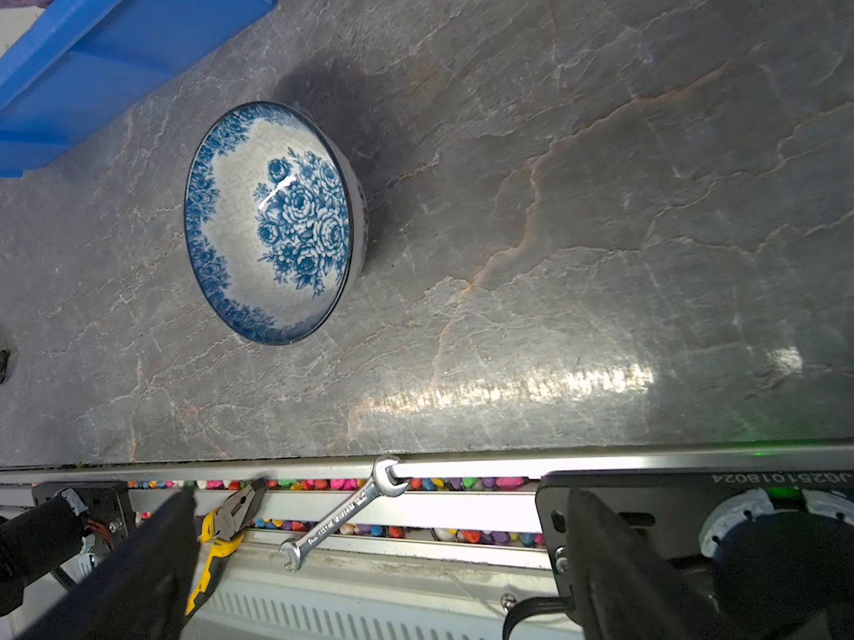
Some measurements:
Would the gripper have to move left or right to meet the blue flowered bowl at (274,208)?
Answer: Left for the blue flowered bowl.
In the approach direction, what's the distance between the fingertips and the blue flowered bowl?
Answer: I'd say 7.9 inches.
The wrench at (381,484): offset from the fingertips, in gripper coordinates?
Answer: It's 0.1 inches to the right, 5.9 inches down and 4.9 inches forward in the gripper's frame.
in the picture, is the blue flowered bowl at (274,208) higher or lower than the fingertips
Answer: In the picture, the blue flowered bowl at (274,208) appears higher than the fingertips.
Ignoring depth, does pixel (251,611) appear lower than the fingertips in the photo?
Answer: Yes.
